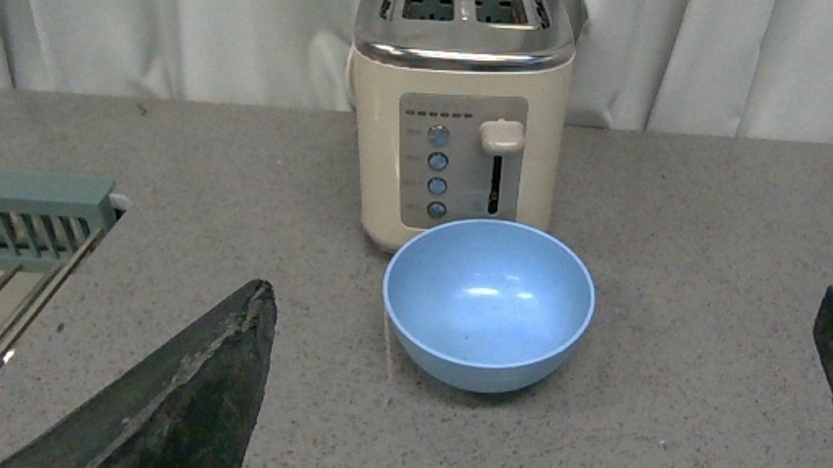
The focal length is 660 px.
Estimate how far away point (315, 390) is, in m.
0.41
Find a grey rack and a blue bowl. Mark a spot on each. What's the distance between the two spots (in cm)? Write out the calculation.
Grey rack: at (23, 233), depth ≈ 59.6 cm
Blue bowl: at (490, 303), depth ≈ 47.7 cm
Gap in the image plane ≈ 42.9 cm
Depth gap = 59.6 − 47.7 = 11.9 cm
Total distance = √(gap in the image plane² + depth gap²) = √(42.9² + 11.9²) = 44.5 cm
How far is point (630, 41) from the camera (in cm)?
66.7
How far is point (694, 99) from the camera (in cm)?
70.0
